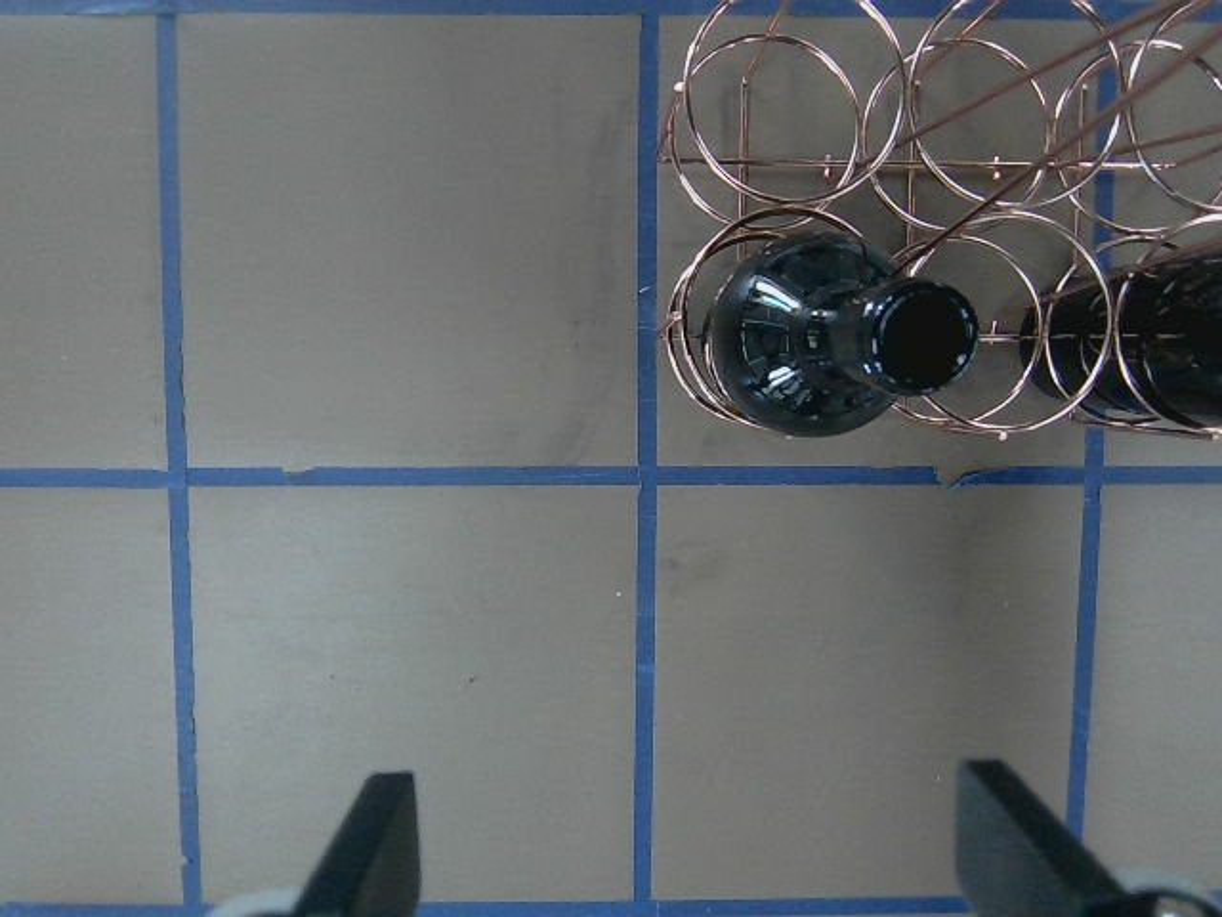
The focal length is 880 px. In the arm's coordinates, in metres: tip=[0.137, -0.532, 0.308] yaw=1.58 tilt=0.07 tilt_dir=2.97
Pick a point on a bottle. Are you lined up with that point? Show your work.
Bottle: pixel (816, 333)
Where the gripper would land: (633, 554)
Gap right in the picture ≈ 0.052 m
Gap up in the picture ≈ 0.094 m
Picture right, in the arm's axes = (cos(yaw), sin(yaw)) = (cos(1.58), sin(1.58)) = (-0.009, 1.000)
Picture up, in the arm's axes = (-sin(yaw), cos(yaw)) = (-1.000, -0.009)
Move = gap right × picture right + gap up × picture up = 0.052 × (-0.009, 1.000) + 0.094 × (-1.000, -0.009) = (-0.094, 0.051) m
Target = tip + move = (0.137, -0.532) + (-0.094, 0.051) = (0.043, -0.481) m
Distance to move = √((-0.094)² + 0.051²) = 0.107 m
Lined up (within 0.02 m)? 0.107 ≥ 0.02, so no
